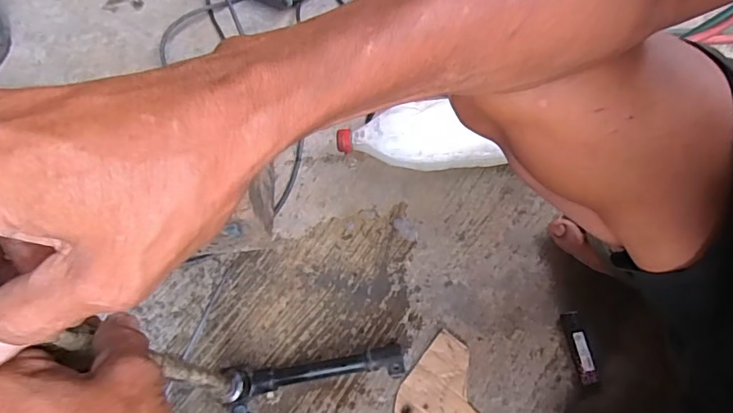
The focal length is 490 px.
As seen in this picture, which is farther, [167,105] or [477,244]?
[477,244]

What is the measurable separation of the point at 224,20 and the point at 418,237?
0.466 metres

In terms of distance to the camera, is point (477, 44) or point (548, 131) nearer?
point (477, 44)

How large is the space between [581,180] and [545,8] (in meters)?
0.146

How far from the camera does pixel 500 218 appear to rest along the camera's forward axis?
635 mm

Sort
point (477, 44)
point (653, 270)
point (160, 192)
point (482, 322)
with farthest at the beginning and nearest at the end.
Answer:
point (482, 322)
point (653, 270)
point (477, 44)
point (160, 192)

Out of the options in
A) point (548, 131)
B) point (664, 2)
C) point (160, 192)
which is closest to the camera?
point (160, 192)

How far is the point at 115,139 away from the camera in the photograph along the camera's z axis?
0.163 m

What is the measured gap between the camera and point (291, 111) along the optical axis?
0.181 metres

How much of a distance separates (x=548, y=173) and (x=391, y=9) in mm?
184

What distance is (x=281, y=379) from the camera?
21.61 inches

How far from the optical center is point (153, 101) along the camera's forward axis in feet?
0.560

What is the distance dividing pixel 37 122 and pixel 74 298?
0.187 feet

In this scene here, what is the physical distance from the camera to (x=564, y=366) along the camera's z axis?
56.4 centimetres

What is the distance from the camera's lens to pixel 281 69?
0.593 ft

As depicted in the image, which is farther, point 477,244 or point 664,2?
point 477,244

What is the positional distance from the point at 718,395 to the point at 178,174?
401 millimetres

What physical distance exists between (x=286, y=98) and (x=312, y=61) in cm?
1.8

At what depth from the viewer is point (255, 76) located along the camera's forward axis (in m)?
0.179

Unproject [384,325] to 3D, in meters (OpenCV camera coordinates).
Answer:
(0.024, 0.141, 0.592)

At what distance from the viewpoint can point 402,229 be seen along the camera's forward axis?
63.7cm

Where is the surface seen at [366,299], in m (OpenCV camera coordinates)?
(0.002, 0.113, 0.607)

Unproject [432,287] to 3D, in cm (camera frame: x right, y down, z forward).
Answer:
(8.3, 9.9, 60.8)
